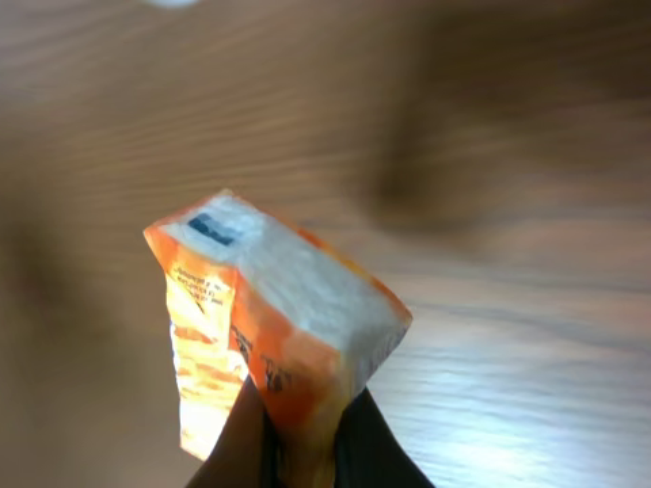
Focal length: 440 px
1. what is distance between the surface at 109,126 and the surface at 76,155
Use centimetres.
3.9
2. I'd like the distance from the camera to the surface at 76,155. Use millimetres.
285
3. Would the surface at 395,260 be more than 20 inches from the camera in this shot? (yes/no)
No
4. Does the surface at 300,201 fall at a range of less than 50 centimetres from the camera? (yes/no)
Yes
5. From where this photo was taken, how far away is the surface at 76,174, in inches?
11.3
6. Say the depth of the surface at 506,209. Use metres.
0.172
